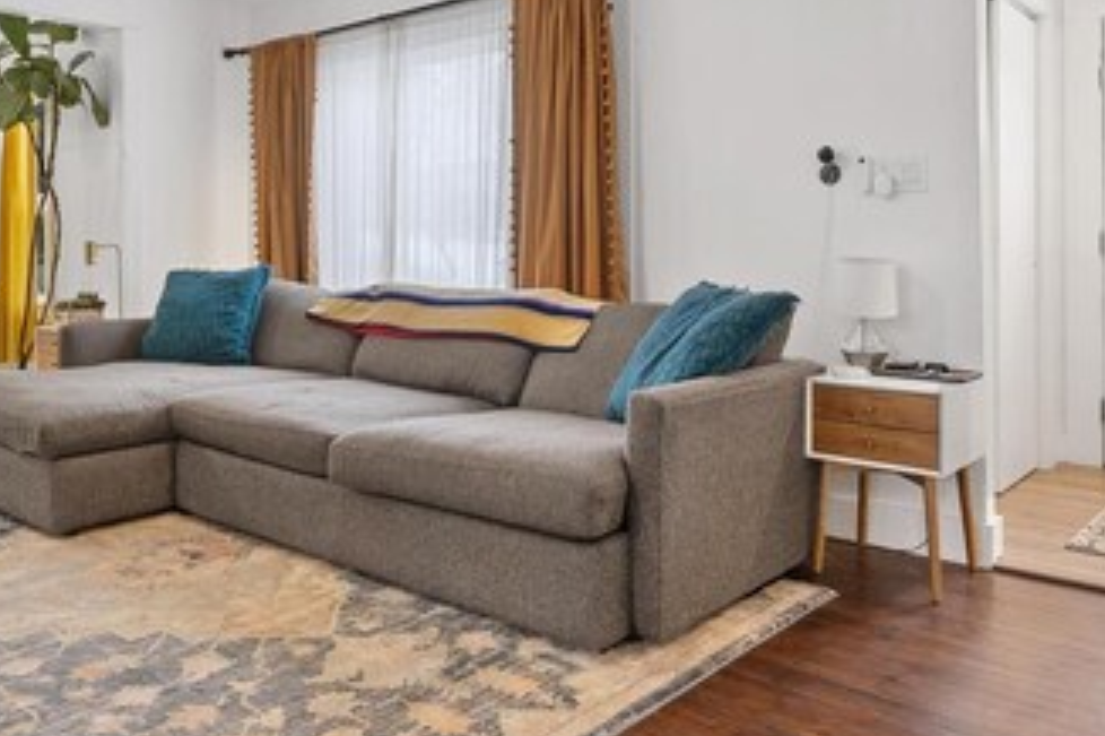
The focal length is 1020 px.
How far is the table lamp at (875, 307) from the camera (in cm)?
331.8
